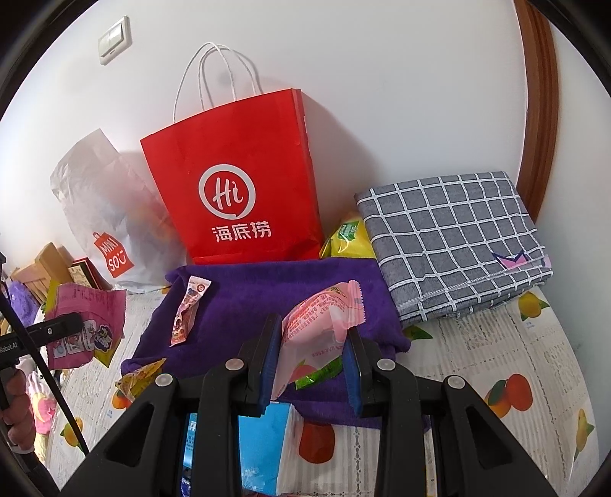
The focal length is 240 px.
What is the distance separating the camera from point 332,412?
181mm

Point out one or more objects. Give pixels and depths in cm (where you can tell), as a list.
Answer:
- folded cloth (455,237): 31.6 cm
- plastic bag (103,214)
- snack stick (189,312): 31.7 cm
- purple towel (275,291): 34.7 cm
- paper bag (237,184): 28.4 cm

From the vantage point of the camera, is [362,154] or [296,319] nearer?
[296,319]

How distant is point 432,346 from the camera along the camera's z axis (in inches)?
9.52

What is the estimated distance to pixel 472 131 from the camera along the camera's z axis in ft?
1.003

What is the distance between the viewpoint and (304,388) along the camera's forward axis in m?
0.225

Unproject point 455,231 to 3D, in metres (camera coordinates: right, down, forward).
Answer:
(0.230, -0.045, 0.321)

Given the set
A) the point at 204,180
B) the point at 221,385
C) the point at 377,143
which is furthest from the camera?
the point at 377,143

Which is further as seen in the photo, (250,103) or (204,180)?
(204,180)

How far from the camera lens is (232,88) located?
0.929ft

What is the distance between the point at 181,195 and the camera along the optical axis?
11.62 inches

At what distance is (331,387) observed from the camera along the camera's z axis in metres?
0.222

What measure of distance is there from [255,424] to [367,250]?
26.7 cm

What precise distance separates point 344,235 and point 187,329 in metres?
0.274

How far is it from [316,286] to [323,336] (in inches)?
9.23

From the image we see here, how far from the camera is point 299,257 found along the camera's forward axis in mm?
360

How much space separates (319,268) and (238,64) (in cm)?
34.7

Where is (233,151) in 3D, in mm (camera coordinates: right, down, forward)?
(-94, -133, 257)
